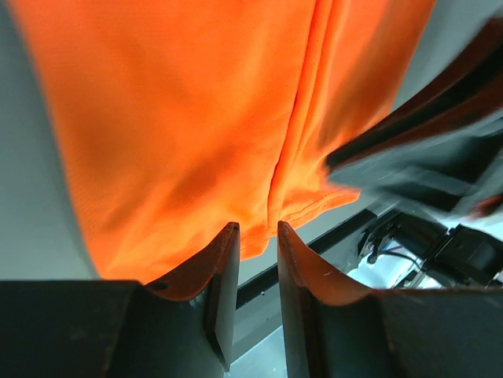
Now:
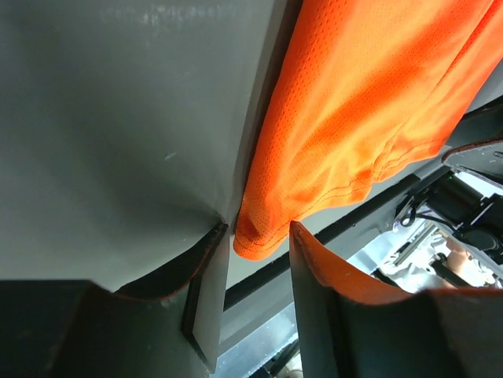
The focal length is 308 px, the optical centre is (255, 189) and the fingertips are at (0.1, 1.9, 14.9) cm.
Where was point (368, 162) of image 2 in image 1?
[256, 220]
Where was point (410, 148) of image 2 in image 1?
[318, 198]
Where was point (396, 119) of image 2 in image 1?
[249, 184]
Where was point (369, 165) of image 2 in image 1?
[261, 221]
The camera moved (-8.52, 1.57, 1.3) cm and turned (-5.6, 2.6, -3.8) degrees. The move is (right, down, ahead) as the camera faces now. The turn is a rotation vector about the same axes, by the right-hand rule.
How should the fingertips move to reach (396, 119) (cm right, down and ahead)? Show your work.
In image 1: (249, 184)
Lens distortion: small
With the camera's turn undone = (249, 184) rotated by (5.6, -2.6, 3.8) degrees = (236, 153)
Parallax in x = 236 - 396 = -160 px
Pixels from centre = 236 - 255 = -19 px
Depth = (focal length * move right - pixels from centre * move ahead) / parallax = (308 * (-8.52) - (-19) * 1.3) / (-160) = (-2624.16 - (-24.7)) / (-160) = -2599.46 / (-160) = 16.2 cm
Right of the camera = (x - centre x) * depth / focal length = (396 - 255) * 16.2 / 308 = 7.4 cm
Down from the camera = (y - centre y) * depth / focal length = (119 - 189) * 16.2 / 308 = -3.7 cm
Offset = (right, down, depth) - fingertips = (7.4, -3.7, 16.2) - (0.1, 1.9, 14.9) = (7.3, -5.6, 1.3) cm
Between the fingers? no
